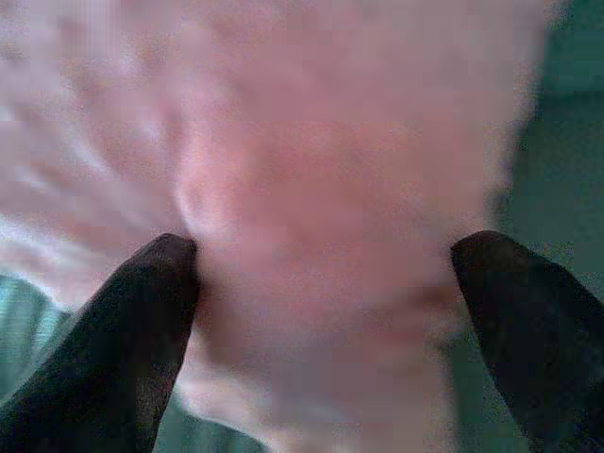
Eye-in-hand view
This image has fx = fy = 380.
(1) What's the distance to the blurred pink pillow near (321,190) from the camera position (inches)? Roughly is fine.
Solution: 4 in, roughly.
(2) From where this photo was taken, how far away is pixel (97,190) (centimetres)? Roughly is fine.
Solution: It's roughly 10 cm from the lens.
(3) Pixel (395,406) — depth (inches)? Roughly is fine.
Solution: That's 4 in.
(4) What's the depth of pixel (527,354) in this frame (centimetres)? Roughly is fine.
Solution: 7 cm or so.
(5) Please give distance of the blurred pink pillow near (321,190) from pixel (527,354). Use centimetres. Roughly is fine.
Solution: That's roughly 5 cm.
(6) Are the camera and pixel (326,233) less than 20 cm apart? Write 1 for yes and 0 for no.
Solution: 1
